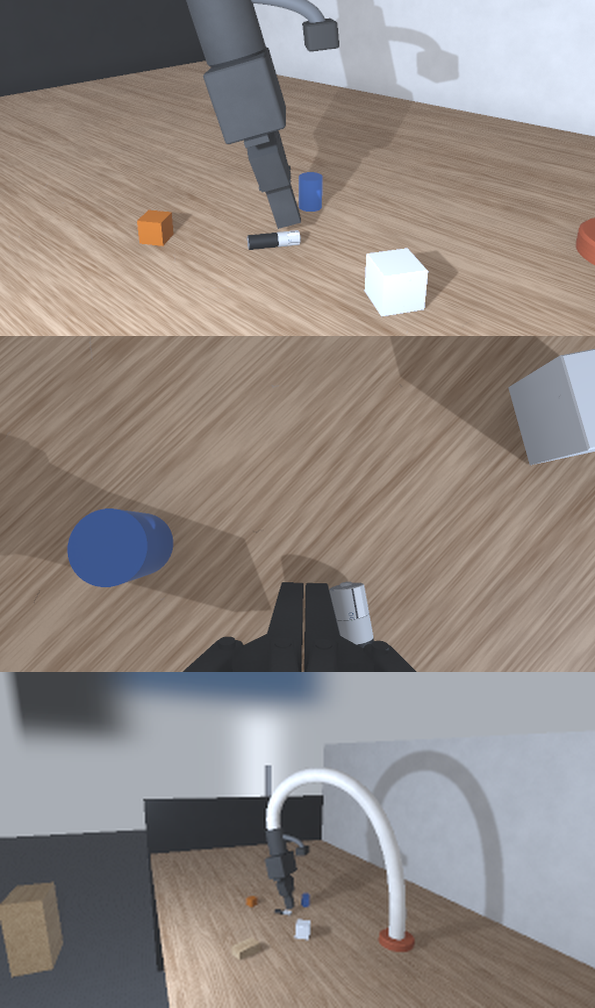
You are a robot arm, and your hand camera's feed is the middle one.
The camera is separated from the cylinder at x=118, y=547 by 0.14 meters.
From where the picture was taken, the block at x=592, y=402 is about 0.15 meters away.
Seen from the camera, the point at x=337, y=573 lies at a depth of 0.18 meters.
